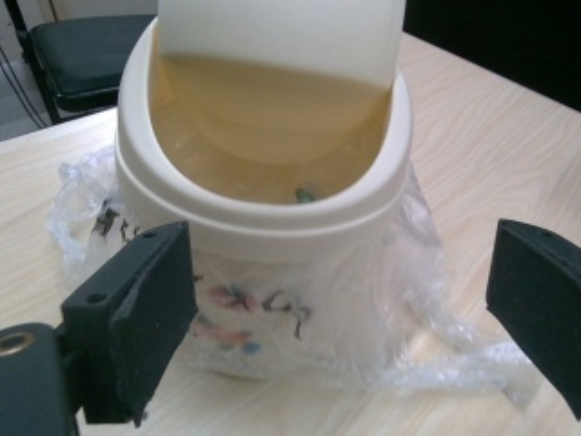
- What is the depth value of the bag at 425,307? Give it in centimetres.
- Maybe 27.5 centimetres.
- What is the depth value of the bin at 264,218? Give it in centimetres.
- Maybe 13.8 centimetres.
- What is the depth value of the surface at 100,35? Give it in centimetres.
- Maybe 103.4 centimetres.
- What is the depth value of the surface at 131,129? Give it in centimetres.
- Maybe 14.7 centimetres.
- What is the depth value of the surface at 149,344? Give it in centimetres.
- Maybe 7.5 centimetres.
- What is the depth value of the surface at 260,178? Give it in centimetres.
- Maybe 22.2 centimetres.
